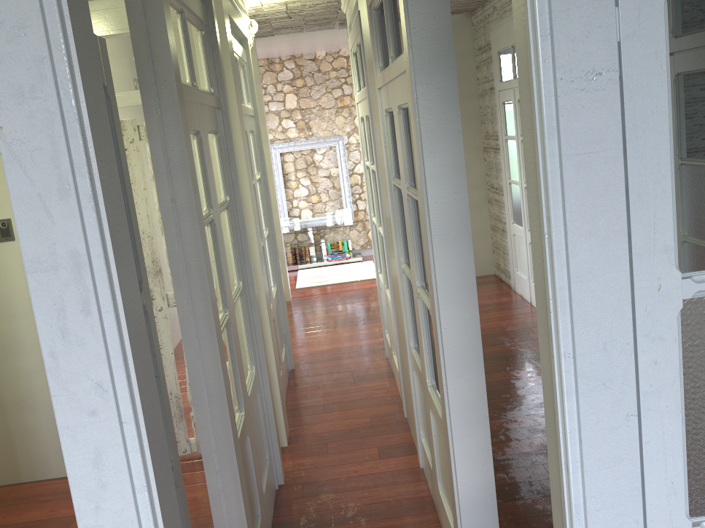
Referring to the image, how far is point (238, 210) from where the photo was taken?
3344 mm

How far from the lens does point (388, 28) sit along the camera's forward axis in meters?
2.66

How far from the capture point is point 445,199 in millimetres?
2180

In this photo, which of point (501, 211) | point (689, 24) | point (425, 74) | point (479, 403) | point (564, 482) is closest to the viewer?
point (689, 24)

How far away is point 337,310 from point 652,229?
5.99m

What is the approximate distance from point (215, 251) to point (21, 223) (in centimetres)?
178

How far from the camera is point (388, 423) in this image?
4.24m

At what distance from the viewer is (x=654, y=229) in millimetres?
1008

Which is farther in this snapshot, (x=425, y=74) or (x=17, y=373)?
(x=17, y=373)

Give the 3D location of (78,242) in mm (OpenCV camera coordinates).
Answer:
(-406, -32, 952)

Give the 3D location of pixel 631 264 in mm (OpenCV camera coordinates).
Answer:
(439, 1, 1022)

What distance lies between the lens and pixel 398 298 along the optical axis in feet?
12.3

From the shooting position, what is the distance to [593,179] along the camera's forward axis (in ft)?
3.20

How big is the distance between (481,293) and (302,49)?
411 centimetres

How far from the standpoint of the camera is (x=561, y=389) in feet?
3.49

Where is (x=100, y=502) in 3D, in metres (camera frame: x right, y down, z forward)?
(-0.40, 0.38, 1.04)

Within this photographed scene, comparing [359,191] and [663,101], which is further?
[359,191]

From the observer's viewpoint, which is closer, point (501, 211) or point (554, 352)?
point (554, 352)

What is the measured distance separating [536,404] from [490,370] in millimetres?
666

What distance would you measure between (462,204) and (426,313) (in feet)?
2.59

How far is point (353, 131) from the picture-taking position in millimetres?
9210

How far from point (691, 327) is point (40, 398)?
152 inches

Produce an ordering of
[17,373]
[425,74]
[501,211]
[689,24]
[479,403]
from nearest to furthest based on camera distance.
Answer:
1. [689,24]
2. [425,74]
3. [479,403]
4. [17,373]
5. [501,211]
